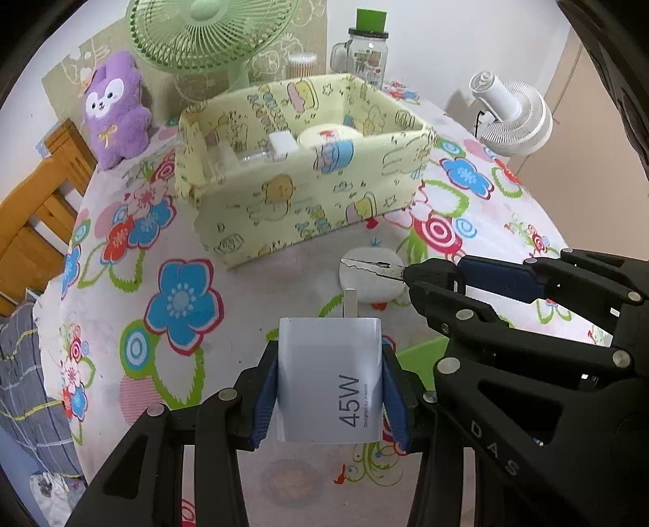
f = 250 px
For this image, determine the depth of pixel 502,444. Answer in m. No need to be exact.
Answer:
0.03 m
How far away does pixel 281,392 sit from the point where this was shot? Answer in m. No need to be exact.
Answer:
0.10 m
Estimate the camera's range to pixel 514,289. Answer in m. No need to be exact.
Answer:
0.10 m
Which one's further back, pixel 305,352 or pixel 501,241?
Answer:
pixel 501,241
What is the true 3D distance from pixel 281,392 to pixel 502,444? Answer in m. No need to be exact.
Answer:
0.08 m
